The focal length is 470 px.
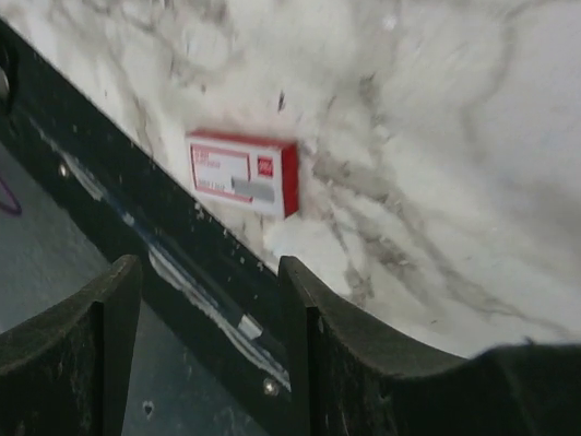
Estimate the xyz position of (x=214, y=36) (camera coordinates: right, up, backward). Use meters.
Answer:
(-0.040, 0.096, -0.244)

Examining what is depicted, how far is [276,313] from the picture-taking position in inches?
11.66

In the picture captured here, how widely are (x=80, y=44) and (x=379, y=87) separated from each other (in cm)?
22.1

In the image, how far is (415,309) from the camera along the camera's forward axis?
0.24 metres

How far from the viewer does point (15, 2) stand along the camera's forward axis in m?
0.34

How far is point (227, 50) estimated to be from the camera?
24.3 centimetres

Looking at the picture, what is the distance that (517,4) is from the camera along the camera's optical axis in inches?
6.64

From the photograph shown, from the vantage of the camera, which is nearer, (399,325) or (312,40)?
(312,40)

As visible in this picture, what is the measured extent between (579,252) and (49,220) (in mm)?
419

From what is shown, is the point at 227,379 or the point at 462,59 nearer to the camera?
the point at 462,59

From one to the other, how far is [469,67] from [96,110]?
25.3 cm

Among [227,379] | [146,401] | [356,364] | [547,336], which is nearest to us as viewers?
[356,364]

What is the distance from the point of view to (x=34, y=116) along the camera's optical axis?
38.2 cm

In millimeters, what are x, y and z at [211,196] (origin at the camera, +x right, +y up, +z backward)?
(-46, 13, -269)

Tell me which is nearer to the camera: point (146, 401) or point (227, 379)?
point (227, 379)

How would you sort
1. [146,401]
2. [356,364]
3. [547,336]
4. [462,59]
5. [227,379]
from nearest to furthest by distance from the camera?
[356,364] < [462,59] < [547,336] < [227,379] < [146,401]

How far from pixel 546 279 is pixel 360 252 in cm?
7.9

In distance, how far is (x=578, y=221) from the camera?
185 mm

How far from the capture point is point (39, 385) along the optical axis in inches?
2.61

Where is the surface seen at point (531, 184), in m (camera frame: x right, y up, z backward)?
(0.089, 0.013, -0.189)

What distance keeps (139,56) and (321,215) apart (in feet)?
0.50

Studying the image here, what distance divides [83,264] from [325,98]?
1.017 ft

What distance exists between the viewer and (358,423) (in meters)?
0.06
